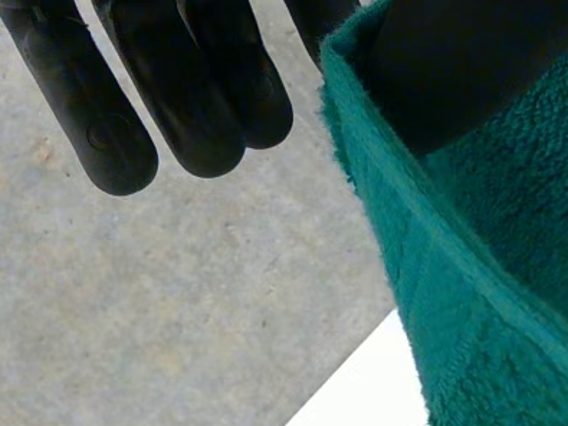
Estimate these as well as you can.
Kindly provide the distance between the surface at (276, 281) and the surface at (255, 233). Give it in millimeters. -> 60 millimeters.
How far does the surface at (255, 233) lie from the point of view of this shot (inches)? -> 25.6 inches.
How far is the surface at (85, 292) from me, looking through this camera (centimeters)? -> 62.0 centimeters.
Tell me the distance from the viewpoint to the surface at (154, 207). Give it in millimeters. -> 628 millimeters.
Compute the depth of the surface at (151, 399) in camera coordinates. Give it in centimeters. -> 63.8 centimeters.
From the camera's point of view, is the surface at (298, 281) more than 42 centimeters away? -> Yep.
